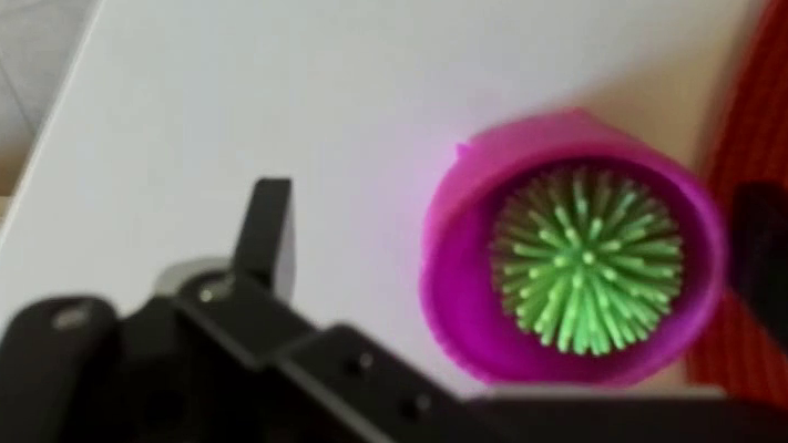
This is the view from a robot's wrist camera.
<question>Pushed sideways the short way to the frame's border, which border does the magenta cup seen at (534, 144) hit, right or left?</question>
<answer>Right</answer>
<question>Turned upside down by a half turn, would the image show the green spiky ball seen at (589, 257) in its right half?</question>
<answer>No</answer>
